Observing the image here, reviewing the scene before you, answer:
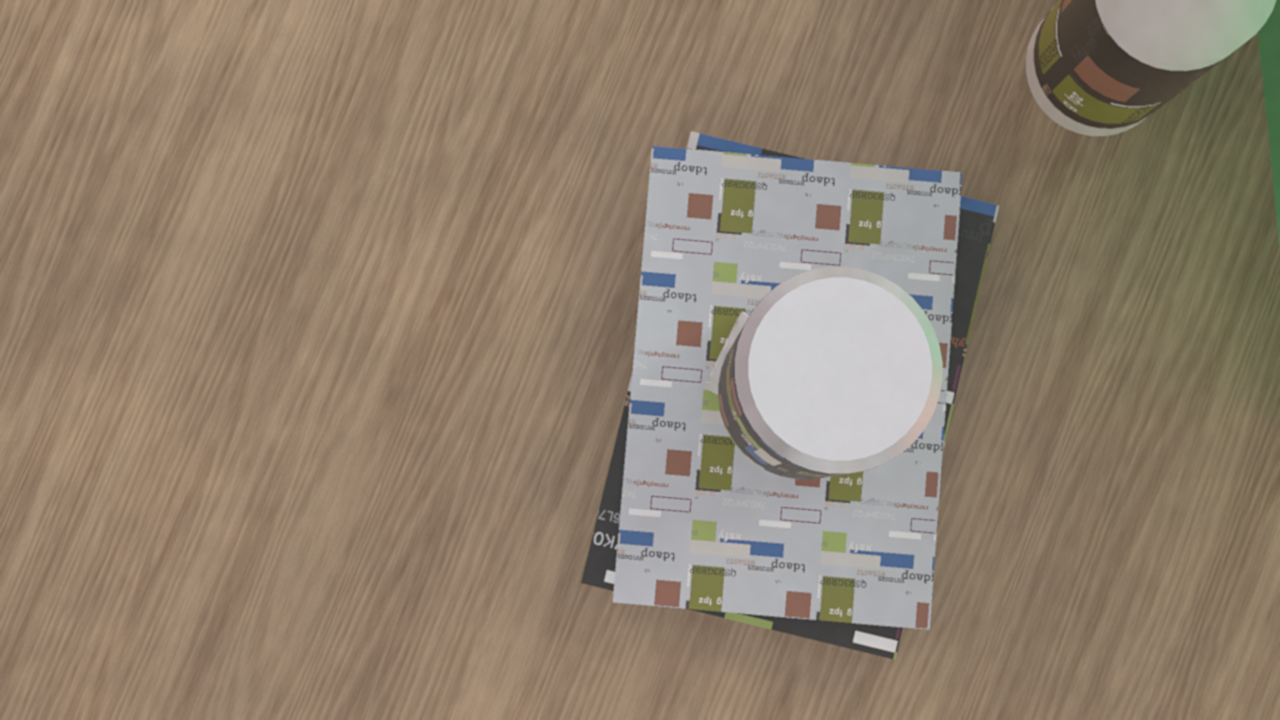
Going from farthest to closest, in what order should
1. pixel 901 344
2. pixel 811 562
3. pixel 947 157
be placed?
pixel 947 157, pixel 811 562, pixel 901 344

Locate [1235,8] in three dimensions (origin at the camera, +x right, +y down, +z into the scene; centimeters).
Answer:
(20.2, -11.9, 60.4)

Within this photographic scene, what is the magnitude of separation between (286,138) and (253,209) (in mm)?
33

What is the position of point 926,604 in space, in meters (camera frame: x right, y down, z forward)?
(0.114, 0.097, 0.708)

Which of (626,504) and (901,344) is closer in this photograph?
(901,344)

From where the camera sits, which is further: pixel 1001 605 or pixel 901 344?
pixel 1001 605

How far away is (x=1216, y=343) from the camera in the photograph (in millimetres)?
750

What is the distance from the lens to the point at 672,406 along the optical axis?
71.4cm

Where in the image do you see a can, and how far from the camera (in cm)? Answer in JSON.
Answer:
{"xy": [830, 375], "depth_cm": 56.2}

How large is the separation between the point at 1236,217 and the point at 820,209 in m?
0.183

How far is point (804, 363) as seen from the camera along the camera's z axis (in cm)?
56.2

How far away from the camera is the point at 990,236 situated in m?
0.730

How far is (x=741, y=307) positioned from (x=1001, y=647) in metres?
0.179

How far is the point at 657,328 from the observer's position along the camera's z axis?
716 millimetres

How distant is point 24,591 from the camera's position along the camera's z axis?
2.427 feet

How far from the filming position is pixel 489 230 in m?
0.753

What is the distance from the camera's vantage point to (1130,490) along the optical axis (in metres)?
0.745

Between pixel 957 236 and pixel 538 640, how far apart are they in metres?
0.239
